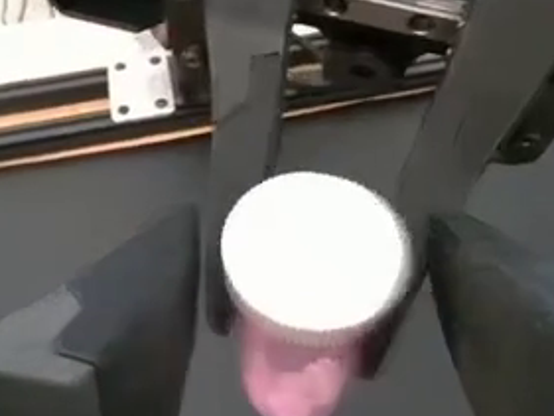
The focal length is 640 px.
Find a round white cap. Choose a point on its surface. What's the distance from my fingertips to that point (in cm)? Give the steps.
Where the fingertips would meet: at (312, 244), depth ≈ 11.0 cm
Round white cap: at (312, 249), depth ≈ 9.4 cm
Ahead = object depth - fingertip depth = 9.4 - 11.0 = -1.6 cm
Right of the fingertips ≈ -0.1 cm
Down from the fingertips ≈ -0.2 cm
Distance = sqrt(ahead^2 + right^2 + down^2) = sqrt((-1.6)^2 + (-0.1)^2 + (-0.2)^2) = 1.6 cm
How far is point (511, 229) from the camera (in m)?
0.441
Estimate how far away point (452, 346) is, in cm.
9.5
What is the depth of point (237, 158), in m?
0.122
